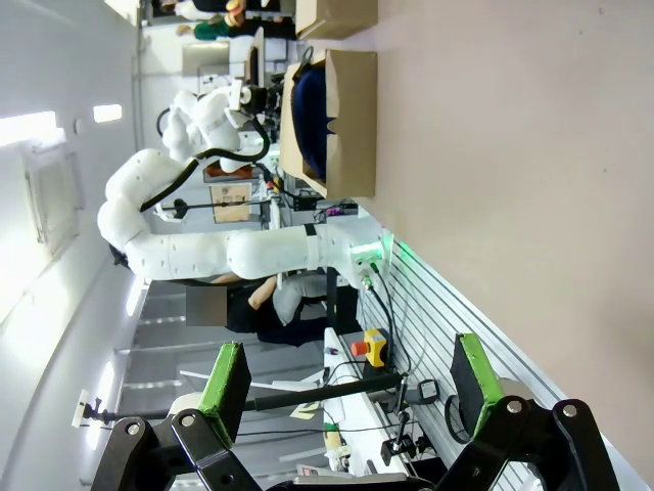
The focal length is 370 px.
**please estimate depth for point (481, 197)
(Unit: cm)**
35.2

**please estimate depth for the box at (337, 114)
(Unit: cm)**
55.1

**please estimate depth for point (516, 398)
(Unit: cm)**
9.4

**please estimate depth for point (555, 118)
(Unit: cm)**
24.1

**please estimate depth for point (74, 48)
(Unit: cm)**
259.7

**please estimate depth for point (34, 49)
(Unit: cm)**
189.7

